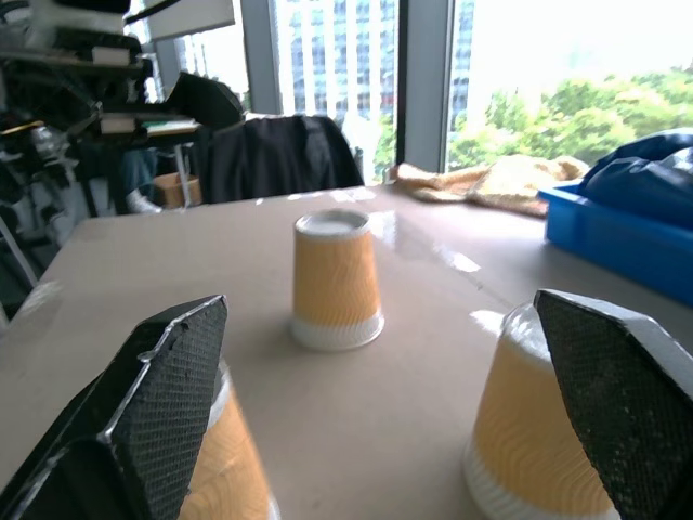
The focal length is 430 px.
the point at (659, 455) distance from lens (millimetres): 62
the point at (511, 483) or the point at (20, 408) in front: point at (511, 483)
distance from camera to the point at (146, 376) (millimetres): 64
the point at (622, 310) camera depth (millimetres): 78
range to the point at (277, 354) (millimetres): 304
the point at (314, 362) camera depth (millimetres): 294
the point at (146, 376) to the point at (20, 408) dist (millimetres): 269
